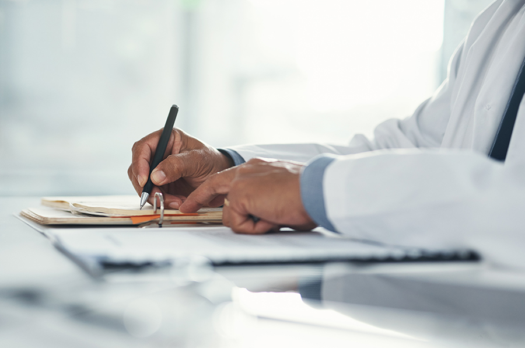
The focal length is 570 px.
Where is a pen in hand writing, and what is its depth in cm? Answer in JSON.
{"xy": [159, 152], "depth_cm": 70.6}
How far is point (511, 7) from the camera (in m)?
0.799
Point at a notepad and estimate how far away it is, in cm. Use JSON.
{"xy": [111, 211], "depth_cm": 58.0}
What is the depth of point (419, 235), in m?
0.444
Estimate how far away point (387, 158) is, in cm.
46.1
